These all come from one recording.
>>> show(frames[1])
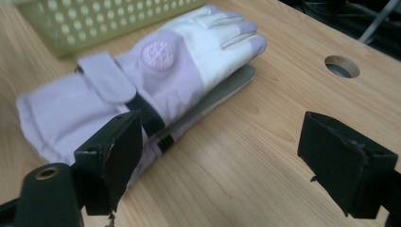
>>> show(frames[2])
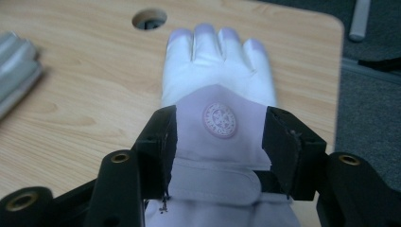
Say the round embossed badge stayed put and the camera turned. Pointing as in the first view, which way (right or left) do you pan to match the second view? Left
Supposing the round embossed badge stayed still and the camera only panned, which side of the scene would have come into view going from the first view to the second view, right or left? Left
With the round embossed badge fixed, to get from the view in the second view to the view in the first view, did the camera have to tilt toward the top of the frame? No
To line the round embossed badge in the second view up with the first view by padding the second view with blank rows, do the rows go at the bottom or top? Bottom
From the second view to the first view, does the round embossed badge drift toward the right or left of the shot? Left
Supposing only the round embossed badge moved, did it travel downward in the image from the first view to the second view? Yes
